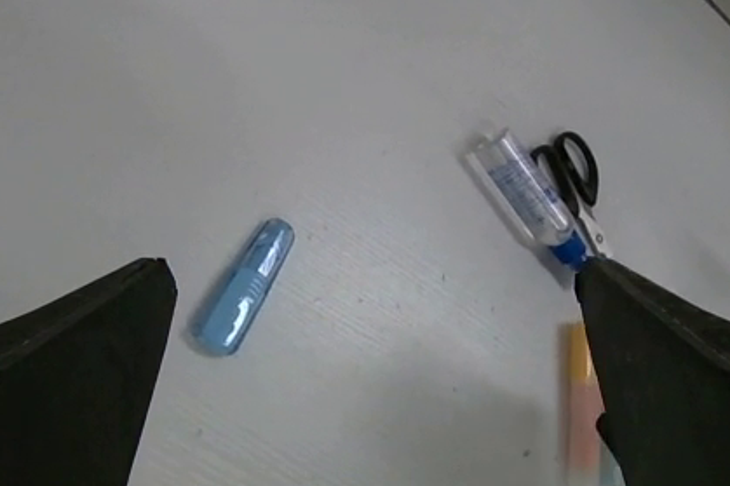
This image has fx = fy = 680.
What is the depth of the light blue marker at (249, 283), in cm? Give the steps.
True size ≈ 8.5 cm
Endpoints: (209, 350), (287, 222)
Size in the image = sqrt((287 - 209)^2 + (350 - 222)^2) = 150 px
Depth = focal length * true size / size in the image = 680 * 8.5 / 150 = 38.5 cm
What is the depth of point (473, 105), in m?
0.506
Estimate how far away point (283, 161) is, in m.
0.424
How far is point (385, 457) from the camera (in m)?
0.410
